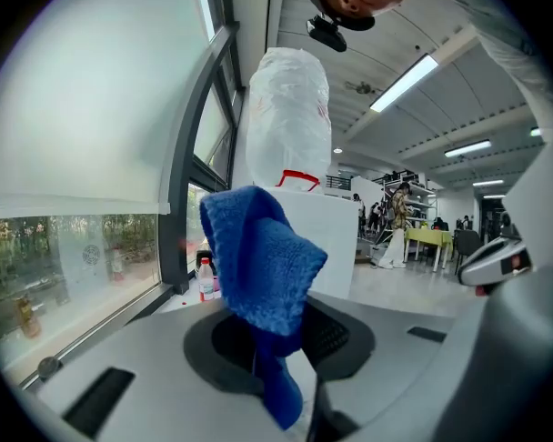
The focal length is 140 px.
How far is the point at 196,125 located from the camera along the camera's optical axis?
23.00 inches

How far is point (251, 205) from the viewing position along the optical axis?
8.5 centimetres

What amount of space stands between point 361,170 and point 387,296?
476.6cm

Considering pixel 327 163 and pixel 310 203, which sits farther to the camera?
pixel 327 163

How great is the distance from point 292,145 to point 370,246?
338.1cm

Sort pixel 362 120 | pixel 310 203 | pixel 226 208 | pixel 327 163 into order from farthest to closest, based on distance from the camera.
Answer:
1. pixel 362 120
2. pixel 327 163
3. pixel 310 203
4. pixel 226 208

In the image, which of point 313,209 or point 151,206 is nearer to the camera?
point 313,209

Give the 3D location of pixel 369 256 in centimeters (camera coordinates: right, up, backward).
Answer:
(197.0, -75.3, -251.8)

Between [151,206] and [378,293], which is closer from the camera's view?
[151,206]

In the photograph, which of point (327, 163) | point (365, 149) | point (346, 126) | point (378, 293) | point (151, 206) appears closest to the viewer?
point (327, 163)

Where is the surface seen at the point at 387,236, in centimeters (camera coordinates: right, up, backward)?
(287.6, -37.7, -299.2)

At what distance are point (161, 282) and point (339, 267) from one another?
0.80 m

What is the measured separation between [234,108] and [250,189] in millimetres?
1969

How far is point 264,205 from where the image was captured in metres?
0.09

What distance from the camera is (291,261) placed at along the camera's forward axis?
7.0 cm

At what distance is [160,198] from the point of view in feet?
1.75

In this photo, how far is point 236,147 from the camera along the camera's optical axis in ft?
4.83

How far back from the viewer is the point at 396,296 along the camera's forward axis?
1.16 m

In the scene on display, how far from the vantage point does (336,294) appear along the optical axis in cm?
28.7

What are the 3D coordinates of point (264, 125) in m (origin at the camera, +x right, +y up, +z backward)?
(-0.030, 0.228, -0.289)

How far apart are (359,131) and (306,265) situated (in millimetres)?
3347

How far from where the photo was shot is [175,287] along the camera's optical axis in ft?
1.82

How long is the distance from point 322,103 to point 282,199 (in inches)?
12.36
